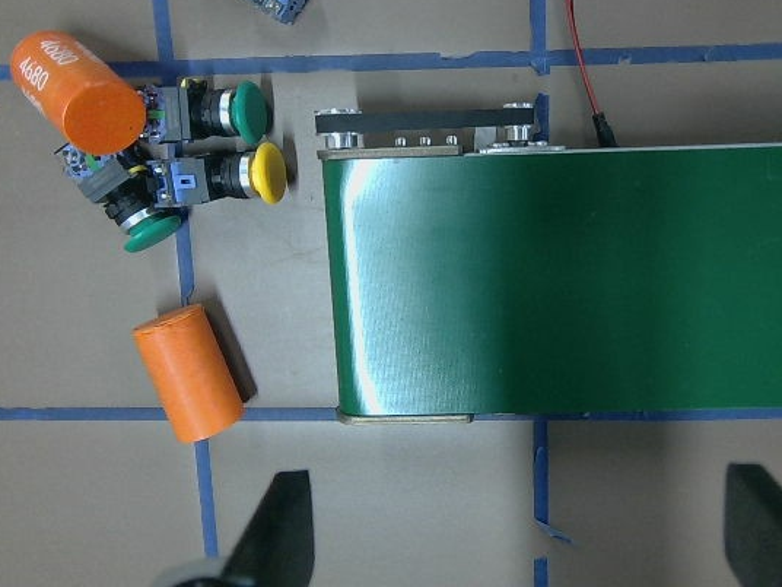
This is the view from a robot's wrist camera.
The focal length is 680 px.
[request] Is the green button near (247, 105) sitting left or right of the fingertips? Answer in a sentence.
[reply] For alignment with the green button near (247, 105), the direction of travel is left.
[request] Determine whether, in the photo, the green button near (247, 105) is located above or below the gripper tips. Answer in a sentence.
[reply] The green button near (247, 105) appears above the gripper tips in the photo.
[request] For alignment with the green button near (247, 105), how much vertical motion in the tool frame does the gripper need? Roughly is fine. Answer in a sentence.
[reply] To line the gripper up with the green button near (247, 105) in its own frame, it must move 0.11 meters up.
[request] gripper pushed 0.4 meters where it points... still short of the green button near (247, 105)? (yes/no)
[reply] no
